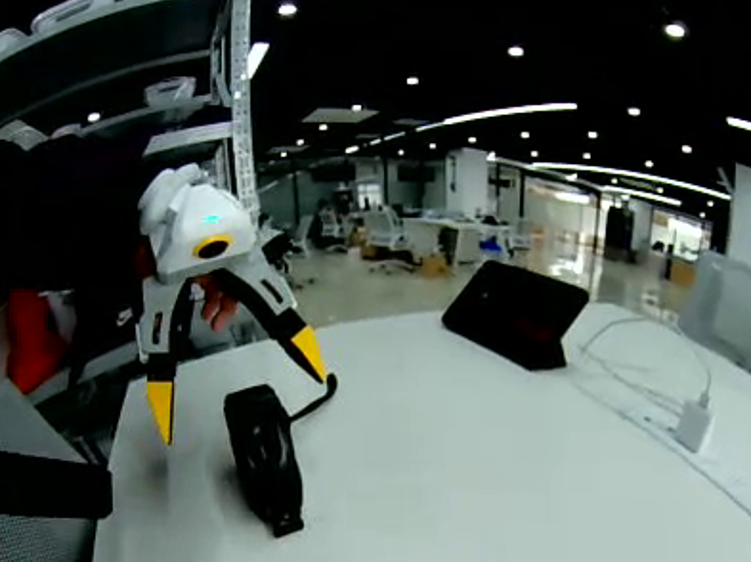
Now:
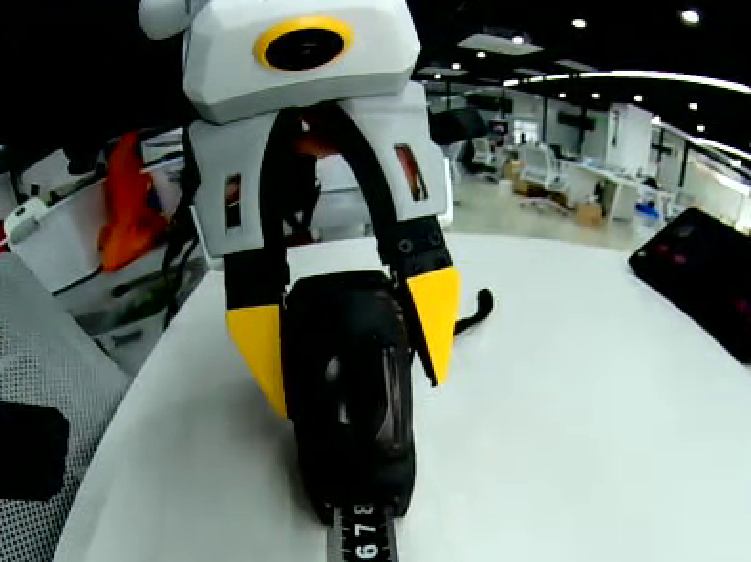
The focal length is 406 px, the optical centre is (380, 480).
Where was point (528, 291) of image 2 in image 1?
[364, 363]
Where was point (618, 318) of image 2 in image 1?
[428, 365]
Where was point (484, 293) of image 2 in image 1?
[331, 377]
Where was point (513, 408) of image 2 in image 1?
[356, 438]
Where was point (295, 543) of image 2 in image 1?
[250, 529]
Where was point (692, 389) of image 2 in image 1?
[482, 396]
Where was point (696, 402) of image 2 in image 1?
[484, 404]
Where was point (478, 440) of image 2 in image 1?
[338, 459]
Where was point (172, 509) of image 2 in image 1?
[172, 532]
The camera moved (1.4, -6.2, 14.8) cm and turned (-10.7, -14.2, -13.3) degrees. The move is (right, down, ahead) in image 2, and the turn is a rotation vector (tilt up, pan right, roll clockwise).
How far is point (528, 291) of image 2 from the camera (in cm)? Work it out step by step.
Match in image 1: (364, 363)
Lens distortion: too large to triangulate
Estimated depth ≈ 32.1 cm
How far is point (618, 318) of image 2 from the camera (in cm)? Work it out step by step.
Match in image 1: (428, 365)
Lens distortion: too large to triangulate
Estimated depth ≈ 29.4 cm
